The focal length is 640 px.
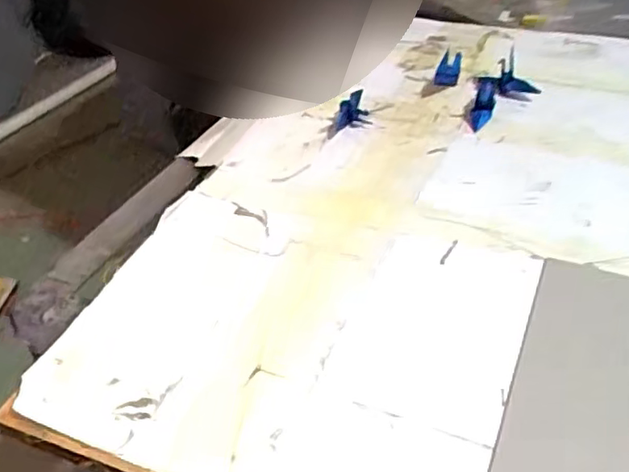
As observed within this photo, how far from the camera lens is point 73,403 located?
40.4 cm

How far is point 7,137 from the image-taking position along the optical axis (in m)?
2.282

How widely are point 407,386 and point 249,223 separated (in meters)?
0.208

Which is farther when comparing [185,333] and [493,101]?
[493,101]

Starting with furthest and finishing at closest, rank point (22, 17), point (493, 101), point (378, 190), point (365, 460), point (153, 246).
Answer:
point (22, 17), point (493, 101), point (378, 190), point (153, 246), point (365, 460)

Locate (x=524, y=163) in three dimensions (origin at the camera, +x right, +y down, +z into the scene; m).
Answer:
(0.196, -0.068, 0.602)

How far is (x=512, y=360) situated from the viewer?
42.5 centimetres

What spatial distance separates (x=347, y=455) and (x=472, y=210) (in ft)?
0.851

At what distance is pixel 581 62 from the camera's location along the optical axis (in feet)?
2.502

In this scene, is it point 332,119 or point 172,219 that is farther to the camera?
point 332,119

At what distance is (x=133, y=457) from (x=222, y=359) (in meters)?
0.085

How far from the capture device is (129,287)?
0.486 m

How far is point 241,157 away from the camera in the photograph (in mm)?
622

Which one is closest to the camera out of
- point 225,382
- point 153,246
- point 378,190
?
point 225,382

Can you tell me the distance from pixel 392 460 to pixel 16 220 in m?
1.996

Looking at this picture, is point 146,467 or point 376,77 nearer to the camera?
point 146,467

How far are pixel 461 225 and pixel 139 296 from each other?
0.266 metres

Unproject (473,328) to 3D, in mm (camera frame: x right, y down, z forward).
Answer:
(110, 64, 445)

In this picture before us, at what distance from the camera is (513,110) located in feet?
2.189

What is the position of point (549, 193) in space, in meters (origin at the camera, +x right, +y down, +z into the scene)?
(0.206, -0.038, 0.565)

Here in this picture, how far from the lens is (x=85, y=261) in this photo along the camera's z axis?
1.802 ft

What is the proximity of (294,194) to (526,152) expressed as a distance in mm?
229

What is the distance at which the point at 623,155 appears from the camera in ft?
1.983
